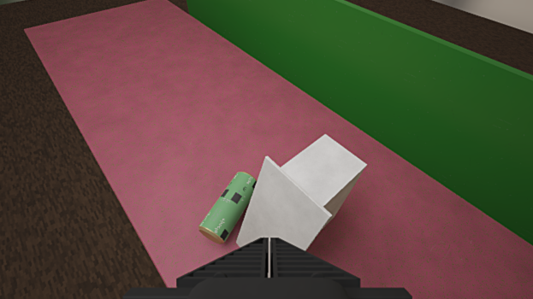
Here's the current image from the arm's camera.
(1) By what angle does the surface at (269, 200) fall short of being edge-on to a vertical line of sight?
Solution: ~19 deg
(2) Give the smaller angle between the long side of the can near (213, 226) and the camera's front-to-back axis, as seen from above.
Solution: ~27 deg
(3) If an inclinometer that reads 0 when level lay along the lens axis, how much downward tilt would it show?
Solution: ~51 deg
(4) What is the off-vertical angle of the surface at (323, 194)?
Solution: ~90 deg
